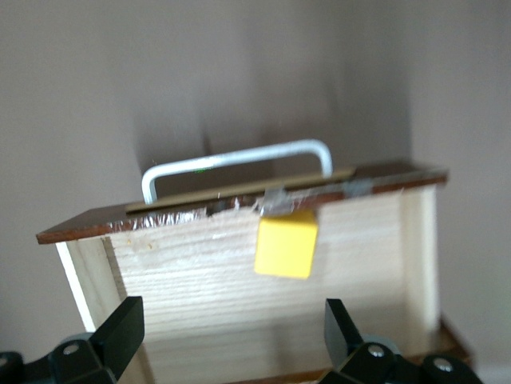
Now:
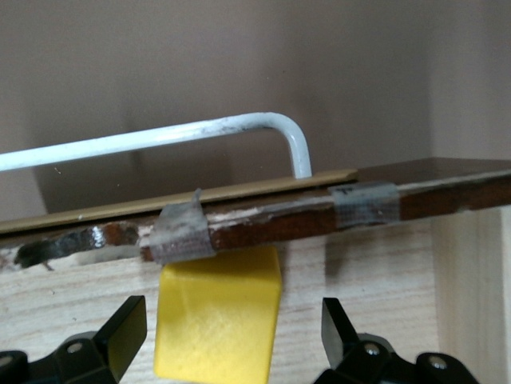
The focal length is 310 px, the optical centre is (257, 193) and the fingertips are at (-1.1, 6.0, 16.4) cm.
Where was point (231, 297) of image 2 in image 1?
[295, 235]
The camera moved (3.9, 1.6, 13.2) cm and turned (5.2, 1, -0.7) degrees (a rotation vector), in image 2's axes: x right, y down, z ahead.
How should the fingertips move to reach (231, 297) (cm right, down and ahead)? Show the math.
In image 1: (295, 235)
Lens distortion: small
Corrected for the turn = (295, 235) rotated by (-5.2, -1, 0.7) degrees = (289, 264)
Parallax in x = 289 − 231 = 58 px
Pixels from centre = 289 − 257 = 32 px
Depth = (focal length × move right − pixels from centre × move ahead) ÷ parallax = (310 × 3.9 − 32 × 13.2) ÷ 58 = (1209 − 422.4) ÷ 58 = 786.6 ÷ 58 = 13.6 cm
Right of the camera = (x − centre x) × depth ÷ focal length = (231 − 257) × 13.6 ÷ 310 = -1.1 cm
Down from the camera = (y − centre y) × depth ÷ focal length = (297 − 193) × 13.6 ÷ 310 = 4.6 cm
Offset = (right, down, depth) − fingertips = (-1.1, 4.6, 13.6) − (-1.1, 6.0, 16.4) = (0.0, -1.4, -2.8) cm
Between the fingers? maybe
